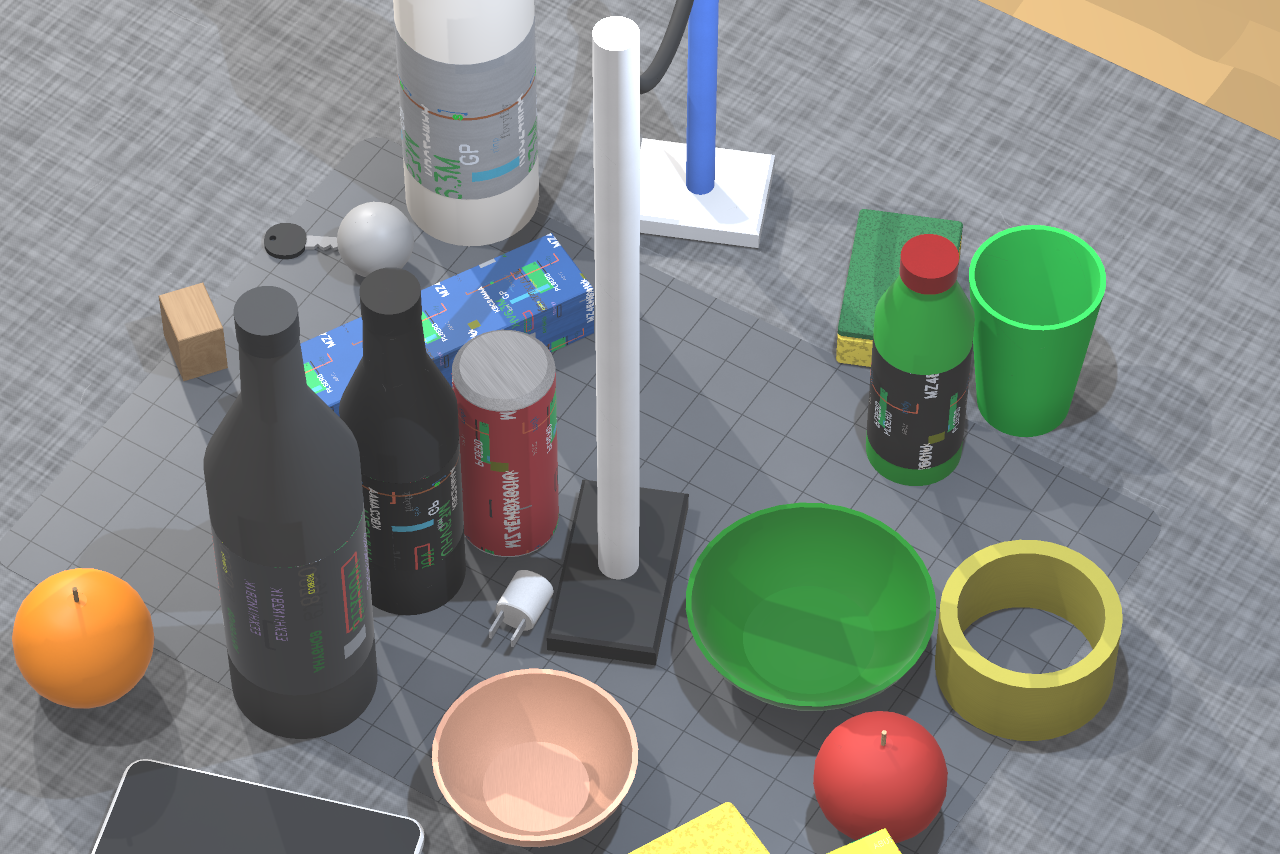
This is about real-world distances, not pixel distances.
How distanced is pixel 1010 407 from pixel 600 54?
458 mm

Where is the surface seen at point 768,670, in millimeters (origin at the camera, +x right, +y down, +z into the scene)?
(67, 127, 2240)

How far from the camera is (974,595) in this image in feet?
7.36

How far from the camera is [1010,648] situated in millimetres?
2254

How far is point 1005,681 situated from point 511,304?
36.0cm

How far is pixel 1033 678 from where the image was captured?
2184mm

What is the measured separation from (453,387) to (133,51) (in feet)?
1.38

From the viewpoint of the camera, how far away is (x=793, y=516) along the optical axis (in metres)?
2.27

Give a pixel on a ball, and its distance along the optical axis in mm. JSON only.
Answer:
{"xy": [375, 238], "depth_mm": 2377}

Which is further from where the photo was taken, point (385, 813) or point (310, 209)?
point (310, 209)

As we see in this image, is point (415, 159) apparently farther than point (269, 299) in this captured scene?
Yes

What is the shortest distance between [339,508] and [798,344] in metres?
0.39

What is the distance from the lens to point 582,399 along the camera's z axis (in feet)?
7.73

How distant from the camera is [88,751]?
221.4cm

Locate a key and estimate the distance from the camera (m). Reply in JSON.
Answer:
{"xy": [294, 241], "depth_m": 2.421}

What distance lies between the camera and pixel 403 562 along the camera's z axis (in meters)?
2.23

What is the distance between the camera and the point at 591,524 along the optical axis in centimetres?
228.5

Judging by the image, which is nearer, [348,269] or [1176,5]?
[348,269]

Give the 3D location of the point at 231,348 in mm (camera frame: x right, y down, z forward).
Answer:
(-226, -43, 2378)
